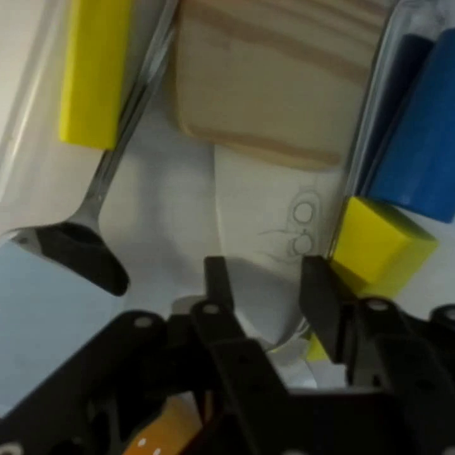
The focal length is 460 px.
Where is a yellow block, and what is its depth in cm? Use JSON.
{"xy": [385, 245], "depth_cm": 15.3}
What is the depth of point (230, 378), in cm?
9.1
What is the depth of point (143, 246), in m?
0.179
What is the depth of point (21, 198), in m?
0.166
